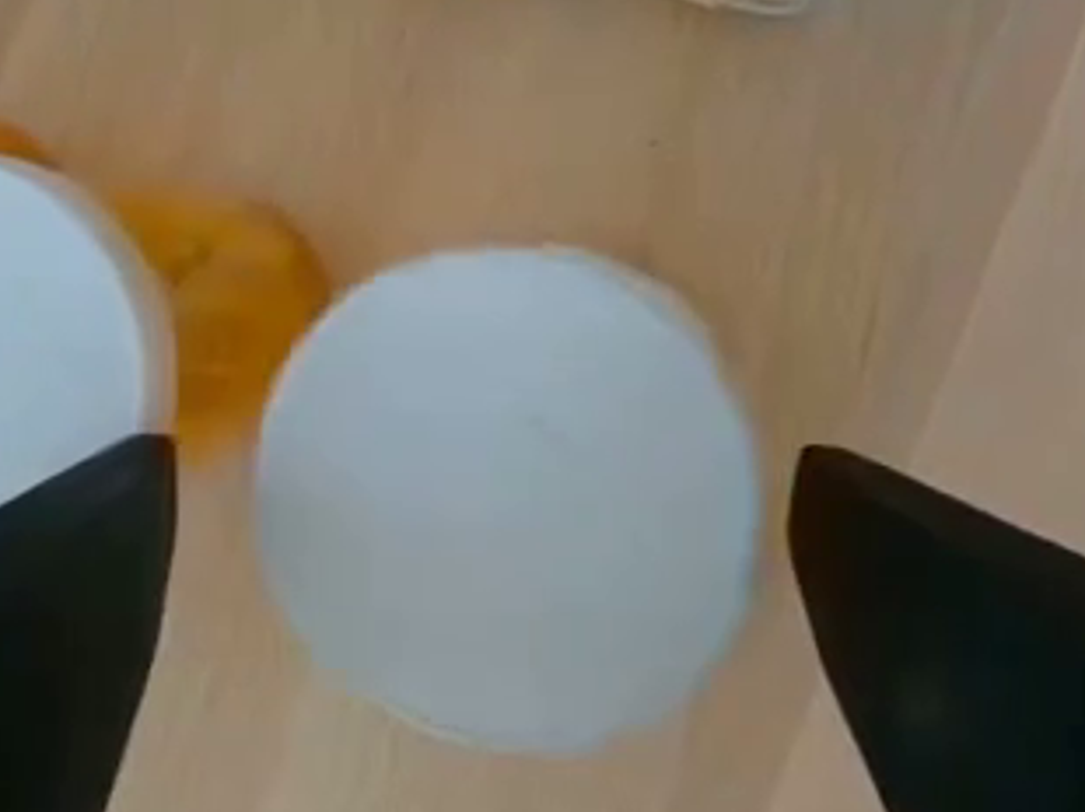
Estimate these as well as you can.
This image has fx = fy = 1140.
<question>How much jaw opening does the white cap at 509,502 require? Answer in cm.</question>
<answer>~4.3 cm</answer>
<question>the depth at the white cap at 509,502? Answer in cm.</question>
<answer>~9.8 cm</answer>
